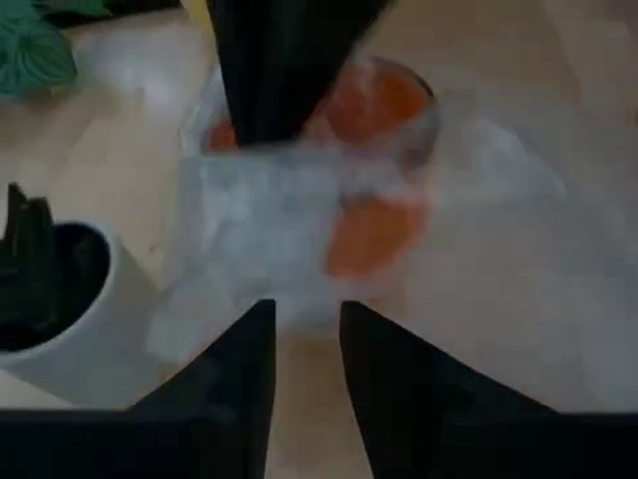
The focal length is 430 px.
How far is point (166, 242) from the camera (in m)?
0.289
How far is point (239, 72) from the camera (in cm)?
13.7
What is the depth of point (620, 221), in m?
0.225
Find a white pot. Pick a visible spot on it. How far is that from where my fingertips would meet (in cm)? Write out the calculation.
Where the fingertips would meet: pixel (306, 319), depth: about 11.0 cm
White pot: pixel (93, 366), depth: about 18.8 cm
Ahead = object depth - fingertip depth = 18.8 - 11.0 = 7.8 cm
Right of the fingertips: about -8.6 cm
Down from the fingertips: about 3.5 cm
Straight-line distance = sqrt(ahead^2 + right^2 + down^2) = sqrt(7.8^2 + (-8.6)^2 + 3.5^2) = 12.1 cm
